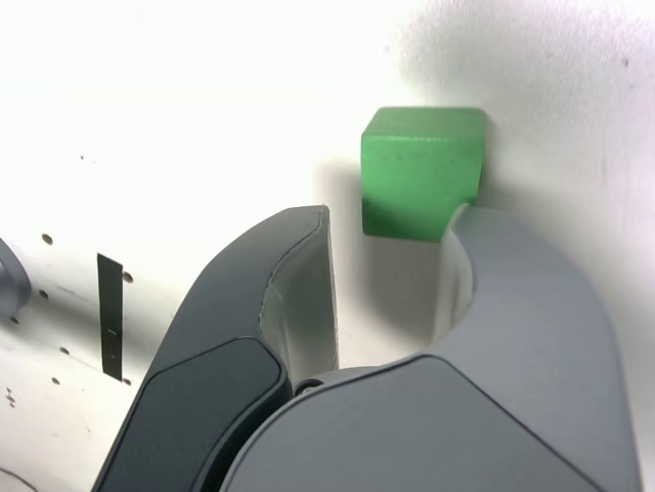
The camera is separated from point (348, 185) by 0.190 m.
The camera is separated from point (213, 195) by 0.216 m.
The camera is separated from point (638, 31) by 0.130 m.
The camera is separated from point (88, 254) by 0.275 m.
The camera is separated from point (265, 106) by 0.181 m.
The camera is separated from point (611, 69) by 0.137 m.
